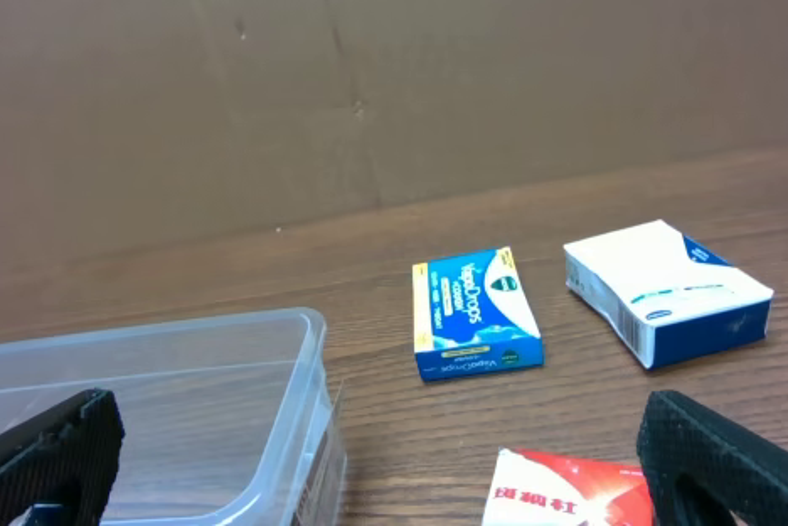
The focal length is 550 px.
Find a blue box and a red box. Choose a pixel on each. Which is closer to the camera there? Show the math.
Blue box: at (477, 316), depth ≈ 37.5 cm
Red box: at (571, 494), depth ≈ 24.1 cm
Compare the depths: 24.1 < 37.5
Closer to the camera: red box
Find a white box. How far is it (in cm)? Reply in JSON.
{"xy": [667, 294], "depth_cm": 33.5}
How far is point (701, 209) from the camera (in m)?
0.483
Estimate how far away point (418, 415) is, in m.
0.346
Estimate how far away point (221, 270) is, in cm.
60.1
